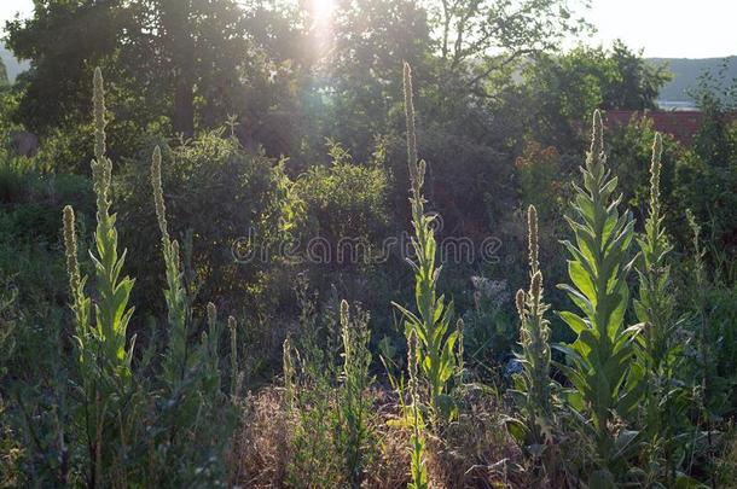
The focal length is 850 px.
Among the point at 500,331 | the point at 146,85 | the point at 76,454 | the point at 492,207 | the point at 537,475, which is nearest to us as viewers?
the point at 76,454

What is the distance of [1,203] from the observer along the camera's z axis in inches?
430

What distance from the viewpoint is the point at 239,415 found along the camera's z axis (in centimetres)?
358

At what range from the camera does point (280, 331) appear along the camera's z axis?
6.96 metres

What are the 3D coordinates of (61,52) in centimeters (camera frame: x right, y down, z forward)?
(-683, -427, 1881)

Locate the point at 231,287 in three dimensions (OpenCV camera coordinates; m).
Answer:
(-1.14, 0.36, 7.01)

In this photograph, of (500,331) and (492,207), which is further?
(492,207)

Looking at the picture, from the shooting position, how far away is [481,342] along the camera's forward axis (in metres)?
6.08

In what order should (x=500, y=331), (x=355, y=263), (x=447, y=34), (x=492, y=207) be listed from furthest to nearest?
(x=447, y=34) → (x=492, y=207) → (x=355, y=263) → (x=500, y=331)

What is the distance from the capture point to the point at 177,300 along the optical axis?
3.47 meters

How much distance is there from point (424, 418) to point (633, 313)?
2397 millimetres

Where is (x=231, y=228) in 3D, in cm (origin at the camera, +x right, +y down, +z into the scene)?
(-113, -13, 696)

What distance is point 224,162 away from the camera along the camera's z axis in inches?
283

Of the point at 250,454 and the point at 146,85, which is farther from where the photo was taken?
the point at 146,85

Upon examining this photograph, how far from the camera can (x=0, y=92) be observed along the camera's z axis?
923 inches

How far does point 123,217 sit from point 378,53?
50.0 feet

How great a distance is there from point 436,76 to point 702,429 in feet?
46.8

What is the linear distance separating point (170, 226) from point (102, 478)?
4184mm

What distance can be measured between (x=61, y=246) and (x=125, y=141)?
1302cm

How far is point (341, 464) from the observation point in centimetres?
380

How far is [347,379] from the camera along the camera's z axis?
3988 mm

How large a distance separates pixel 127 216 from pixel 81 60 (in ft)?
45.4

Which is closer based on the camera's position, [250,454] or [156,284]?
[250,454]
